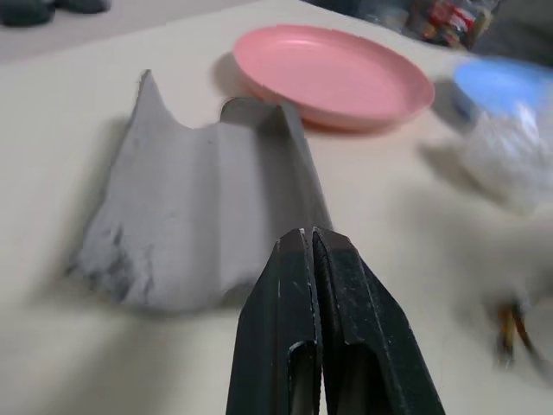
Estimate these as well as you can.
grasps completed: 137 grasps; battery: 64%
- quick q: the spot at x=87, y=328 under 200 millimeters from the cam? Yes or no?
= Yes
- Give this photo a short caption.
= Gripper over a cluttered white table
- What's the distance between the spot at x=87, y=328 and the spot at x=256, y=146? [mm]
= 149
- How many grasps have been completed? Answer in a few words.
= 137 grasps
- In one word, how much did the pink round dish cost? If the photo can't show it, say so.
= Unknown
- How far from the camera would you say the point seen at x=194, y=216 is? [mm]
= 188
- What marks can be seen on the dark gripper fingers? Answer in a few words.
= Small pale specks
